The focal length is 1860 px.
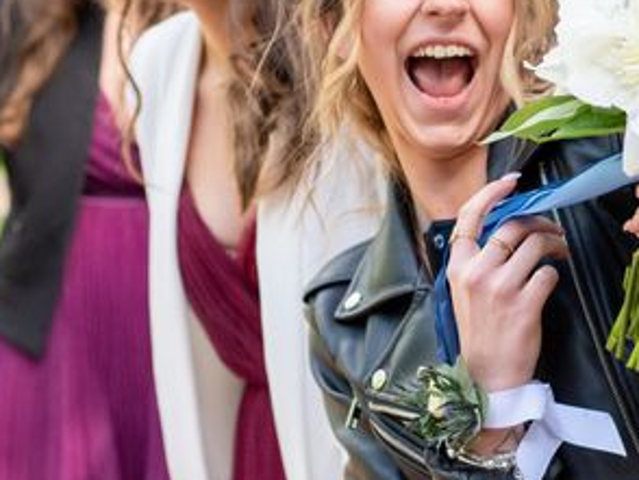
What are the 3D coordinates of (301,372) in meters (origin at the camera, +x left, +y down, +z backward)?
(0.03, 0.20, -2.83)

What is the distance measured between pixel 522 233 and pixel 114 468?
7.58 ft

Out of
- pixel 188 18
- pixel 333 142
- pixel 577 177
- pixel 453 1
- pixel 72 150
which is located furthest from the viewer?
pixel 72 150

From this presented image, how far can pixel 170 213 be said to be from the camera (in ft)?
10.3

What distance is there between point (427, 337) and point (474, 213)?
0.20 meters

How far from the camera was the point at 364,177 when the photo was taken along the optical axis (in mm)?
2787

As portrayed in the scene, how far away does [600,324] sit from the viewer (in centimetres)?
200

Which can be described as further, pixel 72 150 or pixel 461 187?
pixel 72 150

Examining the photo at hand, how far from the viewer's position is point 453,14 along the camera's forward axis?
7.47ft

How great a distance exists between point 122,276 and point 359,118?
1706 millimetres

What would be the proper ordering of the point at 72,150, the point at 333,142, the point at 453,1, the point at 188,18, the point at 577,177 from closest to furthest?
the point at 577,177 → the point at 453,1 → the point at 333,142 → the point at 188,18 → the point at 72,150

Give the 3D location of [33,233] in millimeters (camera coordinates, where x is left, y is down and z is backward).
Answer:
(627, -15, -4143)

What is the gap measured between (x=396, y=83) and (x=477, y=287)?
1.52 ft

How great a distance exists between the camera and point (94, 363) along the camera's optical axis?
4159 mm

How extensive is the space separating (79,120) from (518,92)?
2.04 metres

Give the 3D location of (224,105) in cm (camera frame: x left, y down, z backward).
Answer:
(16, -23, -322)

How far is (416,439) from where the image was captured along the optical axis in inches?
82.9

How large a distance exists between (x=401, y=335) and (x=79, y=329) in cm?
206

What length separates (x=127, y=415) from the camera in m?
4.17

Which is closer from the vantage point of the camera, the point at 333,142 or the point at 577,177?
the point at 577,177

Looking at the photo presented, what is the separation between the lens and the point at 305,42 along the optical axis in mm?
2645

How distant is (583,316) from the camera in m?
2.01
